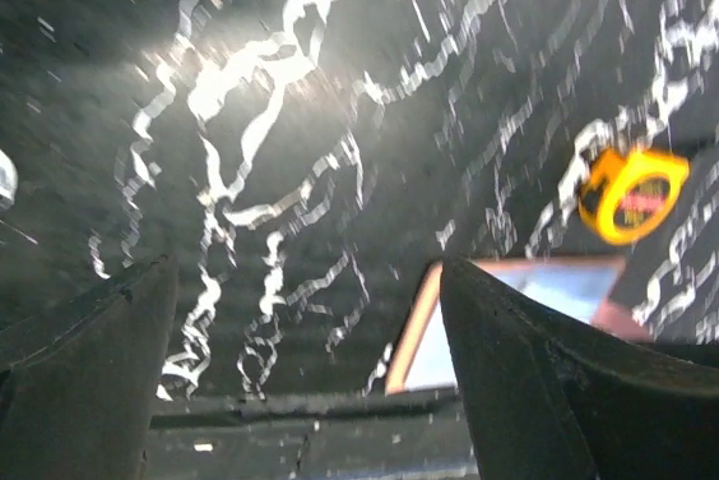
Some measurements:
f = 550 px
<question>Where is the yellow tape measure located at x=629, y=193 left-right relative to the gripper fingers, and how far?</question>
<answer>18.2 centimeters to the right.</answer>
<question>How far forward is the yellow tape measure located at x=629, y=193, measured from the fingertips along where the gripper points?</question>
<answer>Roughly 12.1 centimeters.</answer>
